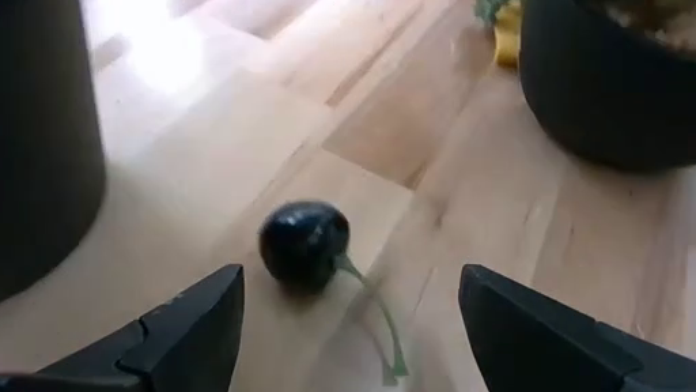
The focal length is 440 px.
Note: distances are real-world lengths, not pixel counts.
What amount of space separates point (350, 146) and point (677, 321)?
0.380ft

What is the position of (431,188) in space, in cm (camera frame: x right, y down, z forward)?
(2.9, -0.2, 15.6)

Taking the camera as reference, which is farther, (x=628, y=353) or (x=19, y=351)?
(x=19, y=351)

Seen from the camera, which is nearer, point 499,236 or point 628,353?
point 628,353

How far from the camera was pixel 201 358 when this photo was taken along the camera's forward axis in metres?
0.07

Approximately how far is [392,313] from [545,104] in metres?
0.10

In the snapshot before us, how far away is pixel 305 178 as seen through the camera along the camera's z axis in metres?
0.15

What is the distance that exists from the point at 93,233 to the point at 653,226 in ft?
0.61

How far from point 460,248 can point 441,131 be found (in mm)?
54

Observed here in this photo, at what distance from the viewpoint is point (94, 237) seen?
0.417 feet

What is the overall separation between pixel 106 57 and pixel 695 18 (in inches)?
8.02

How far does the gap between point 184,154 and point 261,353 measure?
0.08 metres

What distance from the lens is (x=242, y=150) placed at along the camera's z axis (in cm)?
15.6

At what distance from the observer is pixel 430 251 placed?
0.14 m

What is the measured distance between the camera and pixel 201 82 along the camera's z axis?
177 millimetres

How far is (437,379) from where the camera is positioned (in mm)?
114

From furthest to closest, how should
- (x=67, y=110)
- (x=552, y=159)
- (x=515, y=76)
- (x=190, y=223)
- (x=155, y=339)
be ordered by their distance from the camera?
(x=515, y=76) > (x=552, y=159) > (x=190, y=223) > (x=67, y=110) > (x=155, y=339)

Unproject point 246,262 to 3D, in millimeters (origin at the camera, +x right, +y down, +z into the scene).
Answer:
(-30, 20, 129)

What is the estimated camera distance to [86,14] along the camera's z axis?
19.5 cm

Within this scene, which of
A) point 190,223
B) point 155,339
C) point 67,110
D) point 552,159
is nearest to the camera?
point 155,339

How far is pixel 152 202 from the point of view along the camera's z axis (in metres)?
0.14

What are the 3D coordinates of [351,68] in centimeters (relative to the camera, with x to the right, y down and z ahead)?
(0.1, -5.5, 19.4)

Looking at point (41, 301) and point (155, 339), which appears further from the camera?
point (41, 301)
